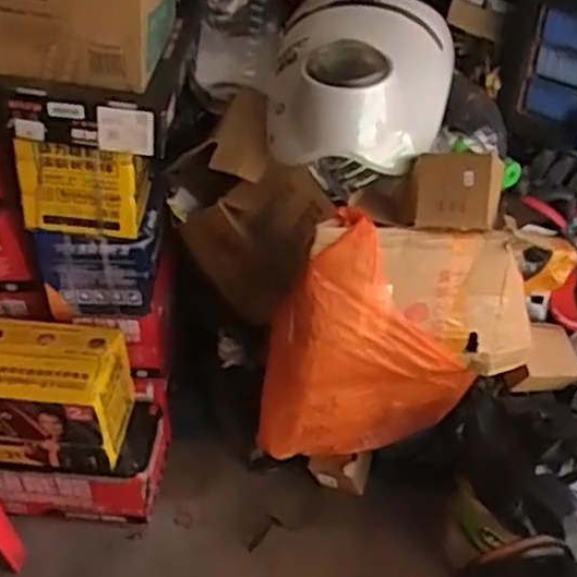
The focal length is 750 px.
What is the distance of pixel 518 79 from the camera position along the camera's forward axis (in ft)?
7.110

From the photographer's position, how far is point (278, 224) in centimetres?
171.7

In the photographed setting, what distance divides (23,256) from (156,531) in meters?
0.643

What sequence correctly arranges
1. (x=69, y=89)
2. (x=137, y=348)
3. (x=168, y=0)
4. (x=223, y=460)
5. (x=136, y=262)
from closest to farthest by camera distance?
1. (x=69, y=89)
2. (x=168, y=0)
3. (x=136, y=262)
4. (x=137, y=348)
5. (x=223, y=460)

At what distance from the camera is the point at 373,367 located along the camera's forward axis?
4.433 ft

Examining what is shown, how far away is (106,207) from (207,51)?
0.454 metres

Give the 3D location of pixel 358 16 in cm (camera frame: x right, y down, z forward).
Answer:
(12.7, -48.8, 136.1)

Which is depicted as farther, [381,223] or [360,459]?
[360,459]

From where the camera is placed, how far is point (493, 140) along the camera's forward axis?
178.5 centimetres

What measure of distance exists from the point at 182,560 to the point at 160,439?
269 millimetres

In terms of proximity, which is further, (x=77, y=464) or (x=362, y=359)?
(x=77, y=464)

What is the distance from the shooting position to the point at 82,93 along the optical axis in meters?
1.186

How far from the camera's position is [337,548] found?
5.248 ft

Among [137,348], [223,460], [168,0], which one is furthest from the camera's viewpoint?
[223,460]

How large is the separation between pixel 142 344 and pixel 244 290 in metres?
0.246

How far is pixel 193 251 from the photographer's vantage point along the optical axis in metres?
1.612

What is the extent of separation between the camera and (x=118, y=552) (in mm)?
1620

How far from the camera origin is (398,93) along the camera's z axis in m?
1.305

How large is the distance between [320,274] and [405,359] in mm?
243

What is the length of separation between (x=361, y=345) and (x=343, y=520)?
504 mm

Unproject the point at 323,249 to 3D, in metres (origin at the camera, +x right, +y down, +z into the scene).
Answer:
(0.058, -0.064, 1.230)

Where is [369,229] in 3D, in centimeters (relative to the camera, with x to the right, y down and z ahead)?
(13.4, -9.7, 123.1)

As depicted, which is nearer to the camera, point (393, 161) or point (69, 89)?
point (69, 89)
